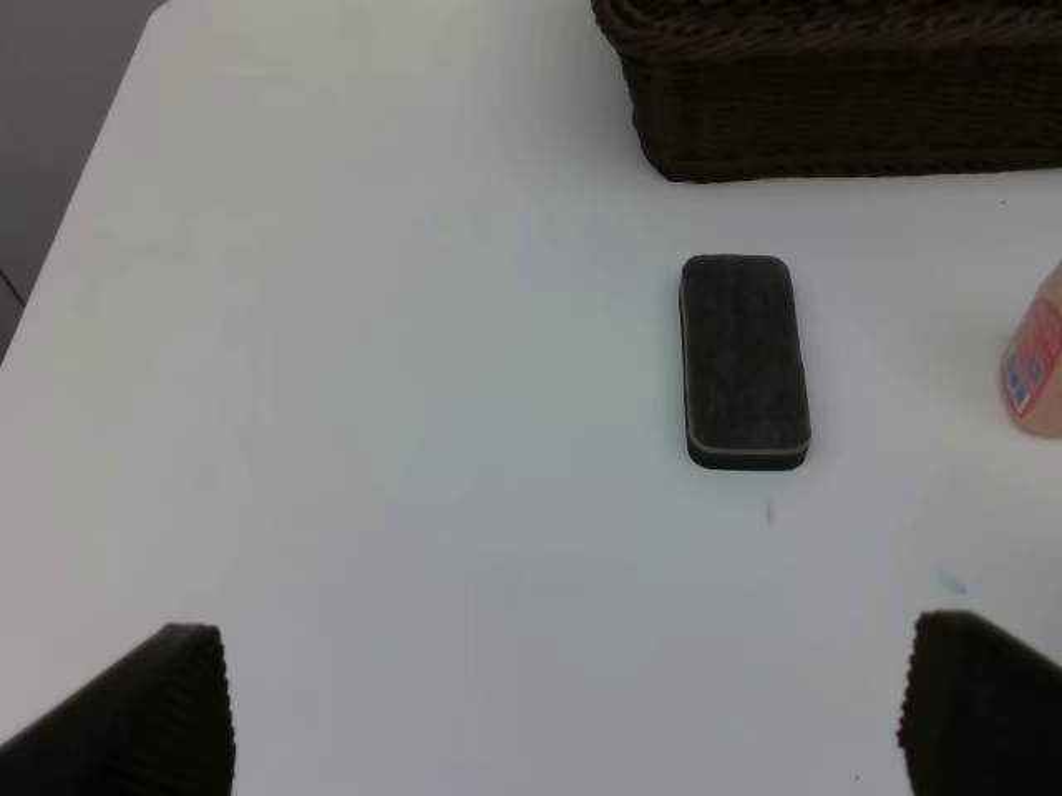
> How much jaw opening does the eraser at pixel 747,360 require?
The eraser at pixel 747,360: about 5.2 centimetres.
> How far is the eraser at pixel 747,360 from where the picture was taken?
I'd say 43.8 centimetres.
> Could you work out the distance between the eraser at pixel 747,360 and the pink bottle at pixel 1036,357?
I get 11.3 centimetres.
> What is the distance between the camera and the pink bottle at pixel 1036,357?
About 41.0 centimetres.
